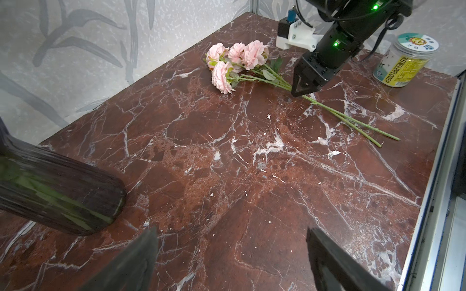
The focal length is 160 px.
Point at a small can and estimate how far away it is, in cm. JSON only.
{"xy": [406, 57], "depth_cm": 37.0}
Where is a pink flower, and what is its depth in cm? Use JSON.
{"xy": [222, 69], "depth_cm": 40.7}
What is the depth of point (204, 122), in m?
0.403
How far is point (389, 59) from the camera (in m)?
0.401
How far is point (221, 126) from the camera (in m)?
0.394
